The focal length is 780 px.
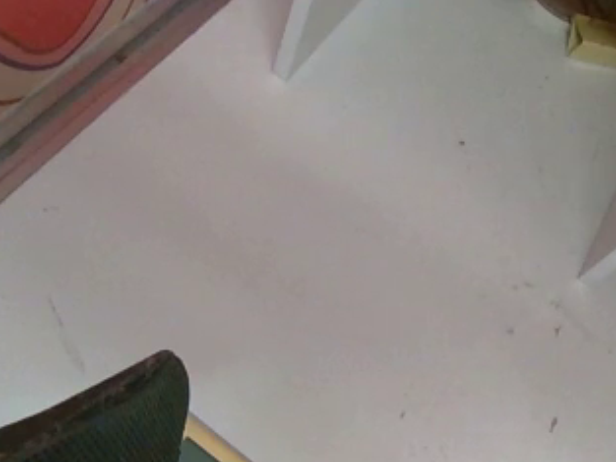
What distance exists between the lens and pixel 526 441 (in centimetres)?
43.9

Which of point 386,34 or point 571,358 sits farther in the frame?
point 386,34

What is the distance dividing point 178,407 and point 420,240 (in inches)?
13.95

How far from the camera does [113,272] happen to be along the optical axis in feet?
1.422

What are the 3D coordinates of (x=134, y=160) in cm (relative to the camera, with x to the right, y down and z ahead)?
(-9.7, -4.0, 46.9)

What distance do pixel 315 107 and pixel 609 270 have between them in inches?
8.67

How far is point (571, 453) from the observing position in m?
0.441

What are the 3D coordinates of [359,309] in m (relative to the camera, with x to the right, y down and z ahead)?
(0.031, 0.046, 0.456)

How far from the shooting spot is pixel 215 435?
1.287ft

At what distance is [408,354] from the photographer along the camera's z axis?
1.473ft

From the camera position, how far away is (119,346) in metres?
0.415

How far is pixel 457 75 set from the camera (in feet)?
1.847

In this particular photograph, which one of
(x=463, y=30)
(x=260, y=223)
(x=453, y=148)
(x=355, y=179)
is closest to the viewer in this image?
(x=260, y=223)

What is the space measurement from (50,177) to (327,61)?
0.196m

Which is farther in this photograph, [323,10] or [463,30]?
[463,30]

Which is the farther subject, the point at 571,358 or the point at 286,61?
the point at 286,61

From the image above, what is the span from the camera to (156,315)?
16.83 inches

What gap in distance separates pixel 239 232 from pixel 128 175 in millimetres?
69

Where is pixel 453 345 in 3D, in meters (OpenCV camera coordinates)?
(0.088, 0.069, 0.459)

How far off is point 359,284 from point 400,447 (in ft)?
0.327

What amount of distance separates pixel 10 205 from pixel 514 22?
1.282 ft

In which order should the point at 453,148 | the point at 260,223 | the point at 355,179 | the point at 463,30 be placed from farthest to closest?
1. the point at 463,30
2. the point at 453,148
3. the point at 355,179
4. the point at 260,223

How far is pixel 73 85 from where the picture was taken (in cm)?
55.0
